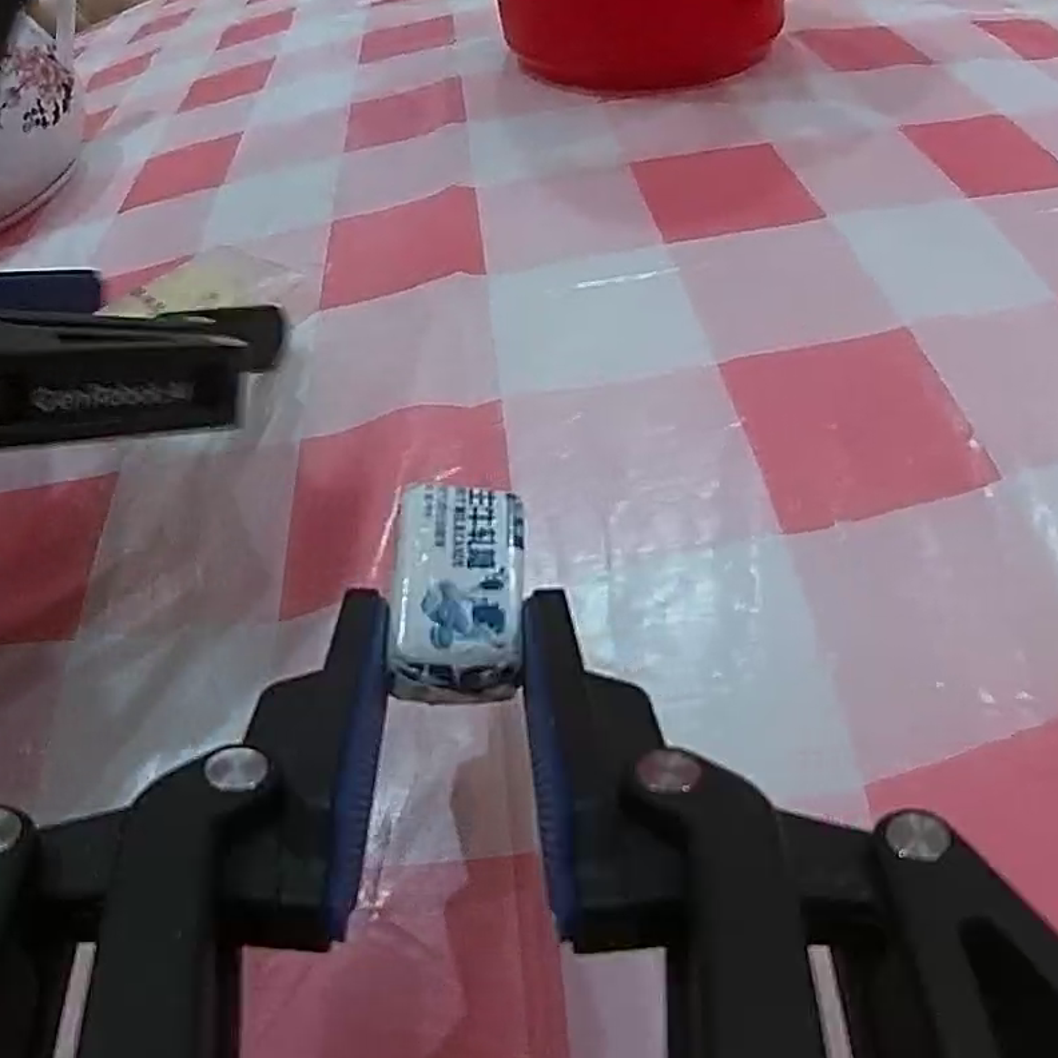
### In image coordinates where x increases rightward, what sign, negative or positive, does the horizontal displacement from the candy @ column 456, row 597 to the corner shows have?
negative

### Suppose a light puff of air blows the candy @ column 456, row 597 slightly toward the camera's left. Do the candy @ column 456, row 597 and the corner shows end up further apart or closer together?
closer together

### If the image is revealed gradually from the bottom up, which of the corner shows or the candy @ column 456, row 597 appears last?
the corner shows

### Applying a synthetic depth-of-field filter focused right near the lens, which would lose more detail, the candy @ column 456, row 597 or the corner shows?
the corner shows

